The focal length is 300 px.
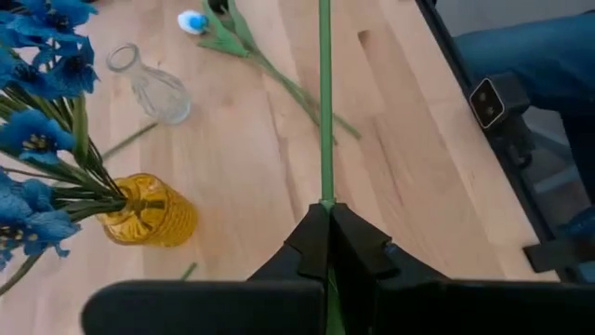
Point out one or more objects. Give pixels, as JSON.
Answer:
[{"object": "thin green stem", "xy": [325, 111]}]

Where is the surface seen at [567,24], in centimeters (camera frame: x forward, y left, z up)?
(55.2, -49.5, 26.9)

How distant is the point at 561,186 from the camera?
0.820 meters

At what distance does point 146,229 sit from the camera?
28.5 cm

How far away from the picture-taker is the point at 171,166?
0.394m

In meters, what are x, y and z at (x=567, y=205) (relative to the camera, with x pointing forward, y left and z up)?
(0.811, -0.729, -0.094)

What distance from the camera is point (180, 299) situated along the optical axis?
0.034m

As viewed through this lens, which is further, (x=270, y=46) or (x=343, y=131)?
(x=270, y=46)

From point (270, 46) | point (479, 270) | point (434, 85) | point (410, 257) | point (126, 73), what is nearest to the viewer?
point (410, 257)

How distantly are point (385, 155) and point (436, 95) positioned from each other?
10.1 centimetres

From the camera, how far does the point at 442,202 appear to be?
0.319m

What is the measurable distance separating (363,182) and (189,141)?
9.19 inches

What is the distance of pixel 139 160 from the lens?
1.330 feet

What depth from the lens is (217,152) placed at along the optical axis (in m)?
0.389

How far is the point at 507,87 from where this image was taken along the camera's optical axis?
0.969 ft

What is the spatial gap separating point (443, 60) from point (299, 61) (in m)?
0.186

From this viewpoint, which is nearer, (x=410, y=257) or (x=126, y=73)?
(x=410, y=257)

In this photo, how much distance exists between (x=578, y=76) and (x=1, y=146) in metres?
0.783
